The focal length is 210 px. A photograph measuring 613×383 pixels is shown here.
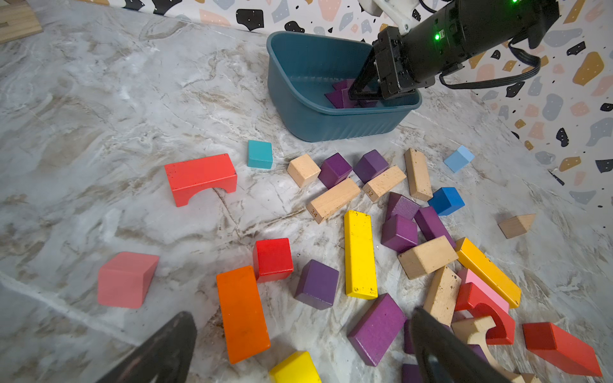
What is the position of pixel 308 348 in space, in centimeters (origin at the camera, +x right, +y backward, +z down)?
(0.4, -18.5, 12.3)

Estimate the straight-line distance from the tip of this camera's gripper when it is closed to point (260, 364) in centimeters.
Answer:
11.2

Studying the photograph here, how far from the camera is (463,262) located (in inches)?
11.08

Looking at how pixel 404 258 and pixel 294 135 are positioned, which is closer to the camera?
pixel 404 258

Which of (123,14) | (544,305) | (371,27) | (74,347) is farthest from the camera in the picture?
(371,27)

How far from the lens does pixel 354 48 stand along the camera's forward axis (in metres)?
0.374

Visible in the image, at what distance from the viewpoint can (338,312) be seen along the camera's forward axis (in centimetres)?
20.9

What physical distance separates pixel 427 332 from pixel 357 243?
152 mm

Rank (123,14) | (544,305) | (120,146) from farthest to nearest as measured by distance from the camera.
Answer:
(123,14)
(544,305)
(120,146)

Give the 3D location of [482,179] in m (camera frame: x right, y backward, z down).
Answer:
(0.338, -0.406, -0.029)

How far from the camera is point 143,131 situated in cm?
23.4

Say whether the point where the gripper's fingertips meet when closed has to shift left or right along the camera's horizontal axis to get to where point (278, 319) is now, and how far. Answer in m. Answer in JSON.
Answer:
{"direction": "left", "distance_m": 0.022}

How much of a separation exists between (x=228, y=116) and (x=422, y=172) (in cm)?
29.5

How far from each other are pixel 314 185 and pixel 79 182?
22.8cm

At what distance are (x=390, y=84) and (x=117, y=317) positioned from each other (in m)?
0.327

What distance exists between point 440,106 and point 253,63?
1.423 ft

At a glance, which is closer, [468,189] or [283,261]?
[283,261]

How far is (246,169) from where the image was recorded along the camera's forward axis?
0.252 meters

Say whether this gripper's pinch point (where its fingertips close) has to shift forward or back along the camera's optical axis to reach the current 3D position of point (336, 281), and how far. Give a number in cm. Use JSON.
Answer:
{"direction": "forward", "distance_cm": 10.3}

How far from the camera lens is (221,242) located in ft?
0.667

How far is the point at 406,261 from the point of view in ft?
0.818

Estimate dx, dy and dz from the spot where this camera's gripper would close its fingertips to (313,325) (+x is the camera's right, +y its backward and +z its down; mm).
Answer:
(9, -101, 60)

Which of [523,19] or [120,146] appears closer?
[523,19]

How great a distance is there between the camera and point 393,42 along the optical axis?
0.780 feet

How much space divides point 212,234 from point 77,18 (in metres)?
0.343

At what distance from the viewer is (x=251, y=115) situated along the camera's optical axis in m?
0.298

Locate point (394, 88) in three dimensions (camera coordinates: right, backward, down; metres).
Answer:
(0.104, -0.246, -0.115)
